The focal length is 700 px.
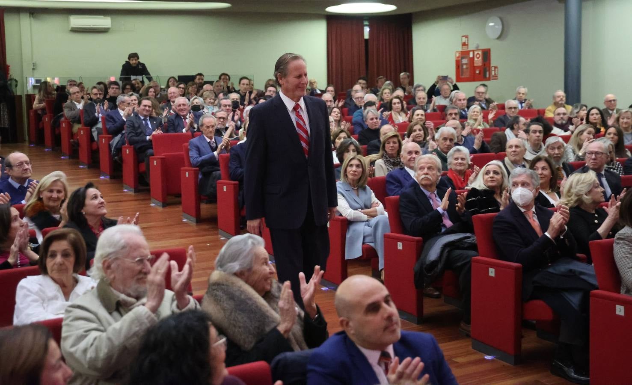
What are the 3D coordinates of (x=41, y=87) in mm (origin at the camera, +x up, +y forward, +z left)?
(1744, 11719, 4578)

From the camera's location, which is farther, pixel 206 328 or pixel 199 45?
pixel 199 45

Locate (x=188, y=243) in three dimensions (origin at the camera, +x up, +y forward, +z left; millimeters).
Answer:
(-431, 5930, 1079)

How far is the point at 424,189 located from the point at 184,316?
305 cm

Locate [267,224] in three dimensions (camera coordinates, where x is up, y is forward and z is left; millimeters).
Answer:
(-146, 3230, 224)

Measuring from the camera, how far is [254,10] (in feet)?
45.1

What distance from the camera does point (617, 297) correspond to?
10.4ft

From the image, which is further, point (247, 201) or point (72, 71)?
point (72, 71)

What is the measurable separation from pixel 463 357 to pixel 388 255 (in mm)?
883

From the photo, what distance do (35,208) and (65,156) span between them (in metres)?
6.95

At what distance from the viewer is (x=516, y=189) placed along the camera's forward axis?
388 cm

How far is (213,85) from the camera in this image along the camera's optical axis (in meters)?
12.3

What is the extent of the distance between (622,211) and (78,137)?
8192mm

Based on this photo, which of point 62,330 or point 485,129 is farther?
point 485,129

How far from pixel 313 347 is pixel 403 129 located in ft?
20.9

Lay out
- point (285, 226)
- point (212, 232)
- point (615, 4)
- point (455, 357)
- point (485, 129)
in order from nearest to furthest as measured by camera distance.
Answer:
point (285, 226) < point (455, 357) < point (212, 232) < point (485, 129) < point (615, 4)

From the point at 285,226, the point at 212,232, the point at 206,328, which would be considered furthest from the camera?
the point at 212,232

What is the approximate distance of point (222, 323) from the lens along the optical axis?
2295mm

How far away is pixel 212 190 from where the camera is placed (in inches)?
263

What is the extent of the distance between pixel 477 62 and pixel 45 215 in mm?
11284

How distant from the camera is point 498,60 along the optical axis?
1338cm

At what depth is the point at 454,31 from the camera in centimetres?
1434

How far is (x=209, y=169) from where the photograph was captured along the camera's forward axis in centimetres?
672
